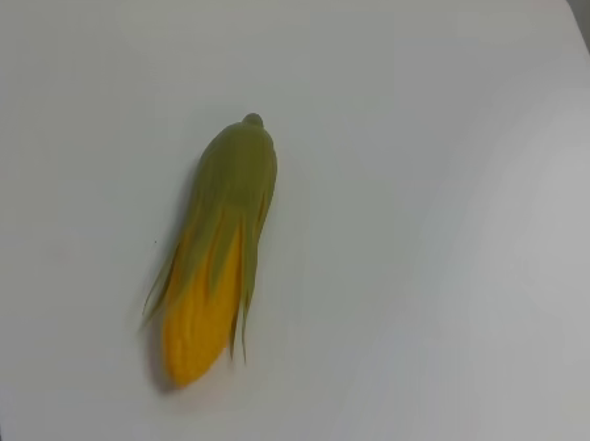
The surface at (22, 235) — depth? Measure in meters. 0.475
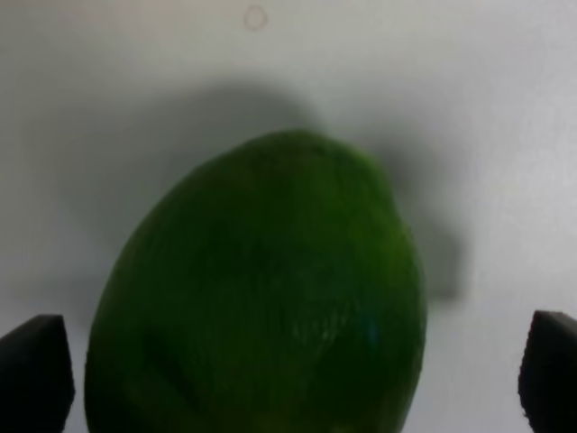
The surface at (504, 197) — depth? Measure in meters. 0.131
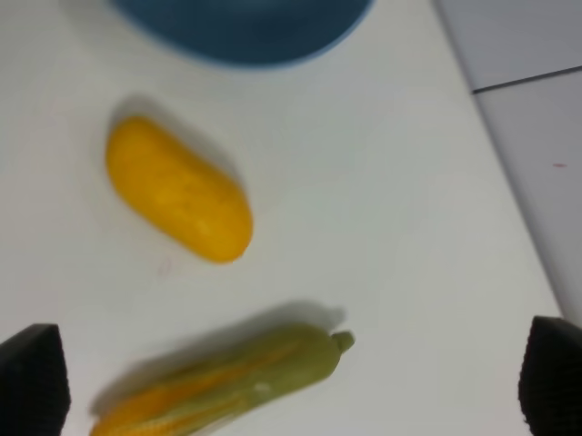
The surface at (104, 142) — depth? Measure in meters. 0.371
